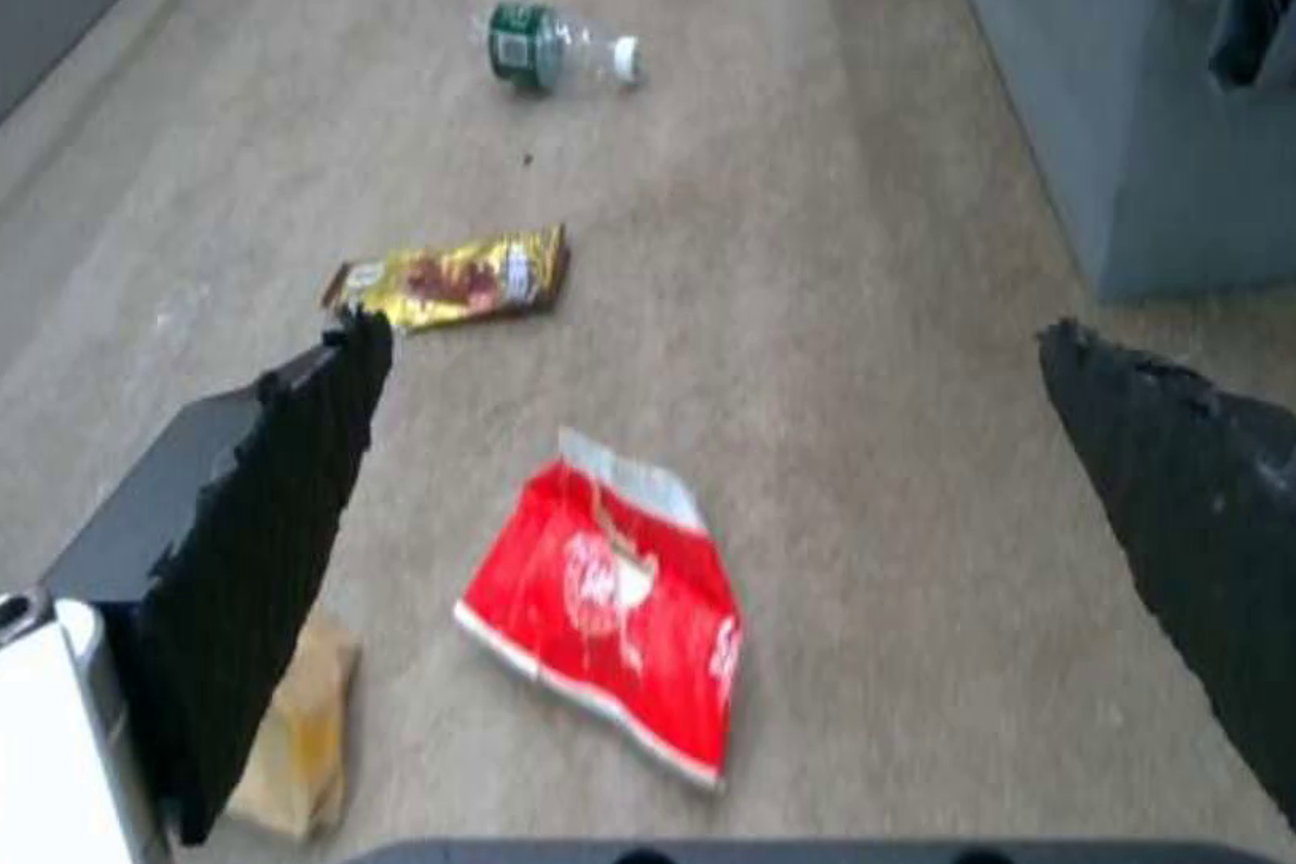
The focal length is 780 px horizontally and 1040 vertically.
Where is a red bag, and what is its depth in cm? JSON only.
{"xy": [599, 594], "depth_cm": 40.0}
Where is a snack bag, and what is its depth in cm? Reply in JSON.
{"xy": [497, 276], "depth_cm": 62.0}
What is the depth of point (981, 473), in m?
0.439
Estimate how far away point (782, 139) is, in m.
0.659
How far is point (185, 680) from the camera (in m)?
0.072
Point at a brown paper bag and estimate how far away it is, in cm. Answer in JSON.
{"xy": [290, 788], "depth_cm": 38.8}
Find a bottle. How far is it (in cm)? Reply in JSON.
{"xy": [540, 45], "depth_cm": 74.8}
